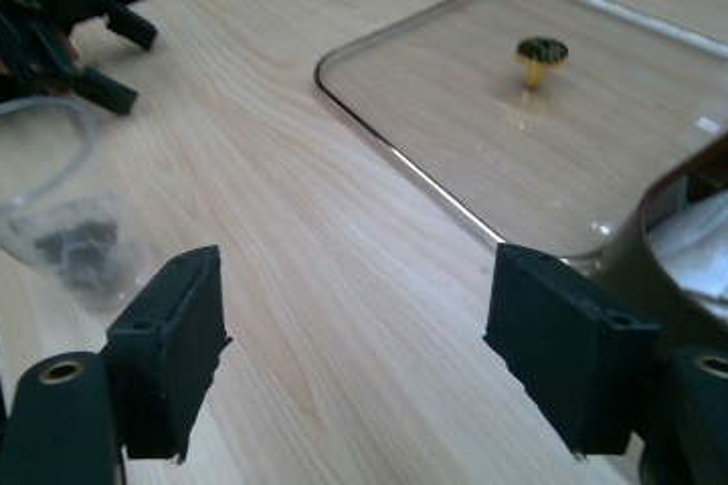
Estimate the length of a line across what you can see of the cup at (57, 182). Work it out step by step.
Actual size ~ 6.7 cm
Edge pixels: (10, 256), (94, 125)
Size in the image = sqrt((94 - 10)**2 + (256 - 125)**2) = 156 px
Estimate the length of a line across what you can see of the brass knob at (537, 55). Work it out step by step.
Actual size ~ 2.7 cm
Edge pixels: (523, 40), (549, 69)
Size in the image = sqrt((549 - 523)**2 + (69 - 40)**2) = 39 px
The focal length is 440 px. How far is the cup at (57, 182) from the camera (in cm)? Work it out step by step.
Distance from the camera = focal length * actual size / size in the image = 440 * 6.7 / 156 = 18.9 cm
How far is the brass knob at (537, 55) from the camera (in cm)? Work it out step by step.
Distance from the camera = focal length * actual size / size in the image = 440 * 2.7 / 39 = 30.5 cm
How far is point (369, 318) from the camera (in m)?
0.218
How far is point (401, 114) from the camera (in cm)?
31.0
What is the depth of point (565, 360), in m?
0.076
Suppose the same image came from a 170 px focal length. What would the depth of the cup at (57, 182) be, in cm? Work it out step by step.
Distance from the camera = focal length * actual size / size in the image = 170 * 6.7 / 156 = 7.3 cm
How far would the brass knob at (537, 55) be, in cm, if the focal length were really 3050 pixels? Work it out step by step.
Distance from the camera = focal length * actual size / size in the image = 3050 * 2.7 / 39 = 211.2 cm
